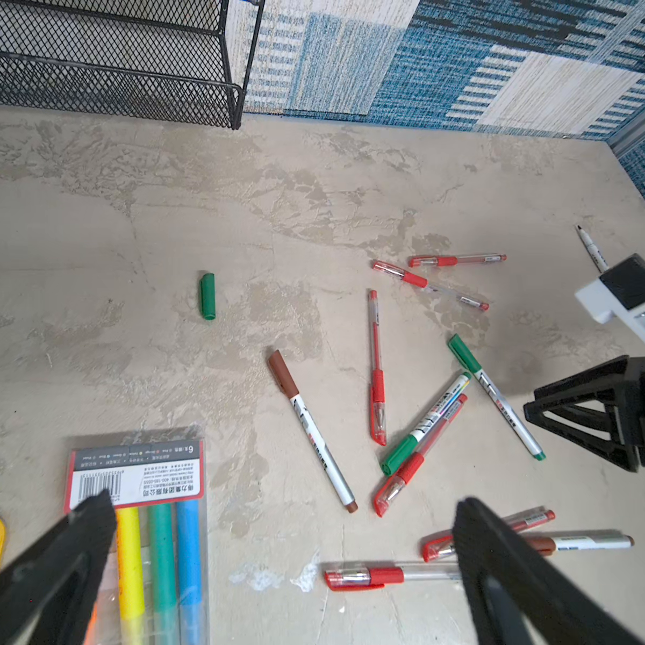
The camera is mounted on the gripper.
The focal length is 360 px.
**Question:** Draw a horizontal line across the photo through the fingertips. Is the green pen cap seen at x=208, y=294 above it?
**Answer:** Yes.

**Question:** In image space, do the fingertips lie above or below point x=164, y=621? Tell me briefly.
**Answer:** The fingertips appear above point x=164, y=621 in the frame.

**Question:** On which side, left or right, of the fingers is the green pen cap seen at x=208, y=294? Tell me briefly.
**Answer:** The green pen cap seen at x=208, y=294? left.

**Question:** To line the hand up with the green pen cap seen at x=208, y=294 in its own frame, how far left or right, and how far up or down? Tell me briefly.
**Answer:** It's 7.2cm to the left and 4.8cm down.

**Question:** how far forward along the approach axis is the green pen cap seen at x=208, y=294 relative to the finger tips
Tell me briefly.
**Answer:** Something like 24.5cm.

